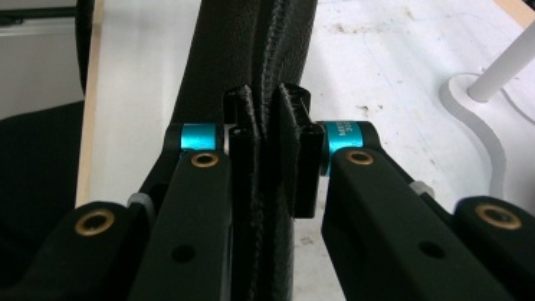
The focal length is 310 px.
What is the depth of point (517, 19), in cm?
39.3
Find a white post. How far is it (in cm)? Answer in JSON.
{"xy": [525, 48], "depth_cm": 24.9}
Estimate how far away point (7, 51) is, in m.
1.22
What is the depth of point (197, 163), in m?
0.08
